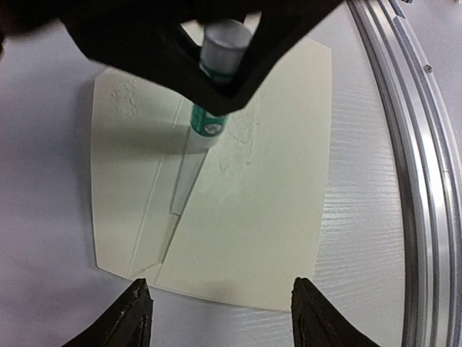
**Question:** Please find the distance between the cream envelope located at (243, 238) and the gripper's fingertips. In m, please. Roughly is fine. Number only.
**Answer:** 0.06

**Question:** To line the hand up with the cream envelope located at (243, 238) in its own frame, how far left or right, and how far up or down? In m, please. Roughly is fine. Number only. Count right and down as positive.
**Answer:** [0.01, 0.02]

